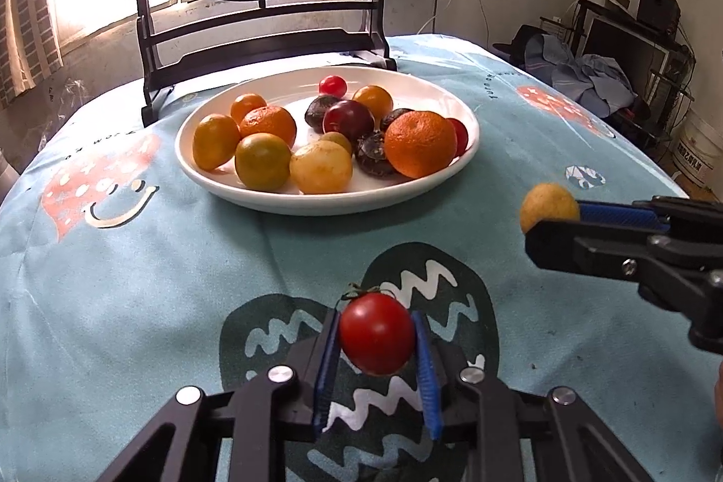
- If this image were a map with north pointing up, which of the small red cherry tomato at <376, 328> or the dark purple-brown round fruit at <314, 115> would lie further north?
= the dark purple-brown round fruit
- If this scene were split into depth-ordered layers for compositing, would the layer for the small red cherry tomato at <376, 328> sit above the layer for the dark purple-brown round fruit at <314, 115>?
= yes
